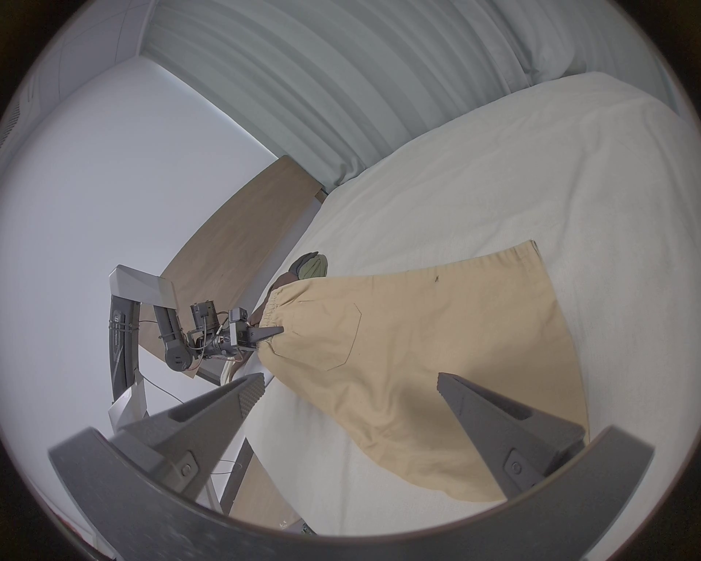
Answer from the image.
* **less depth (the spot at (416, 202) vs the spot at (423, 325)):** the spot at (423, 325)
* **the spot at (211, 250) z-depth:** 85.0cm
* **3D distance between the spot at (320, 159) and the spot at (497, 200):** 125.8cm
